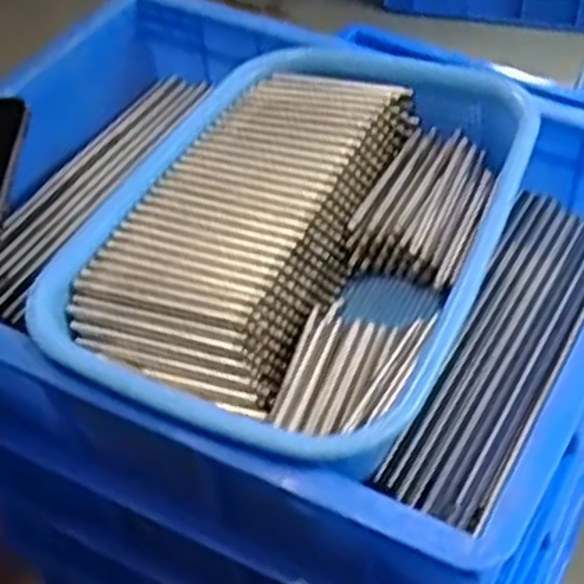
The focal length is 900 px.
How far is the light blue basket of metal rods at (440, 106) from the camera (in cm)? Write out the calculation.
Edges: (371, 50), (208, 434)
Physical size ≈ 23.7 cm
Size in the image = √((371 − 208)² + (434 − 50)²) = 417 px
Distance from the camera = focal length × physical size ÷ size in the image = 900 × 23.7 ÷ 417 = 51.2 cm
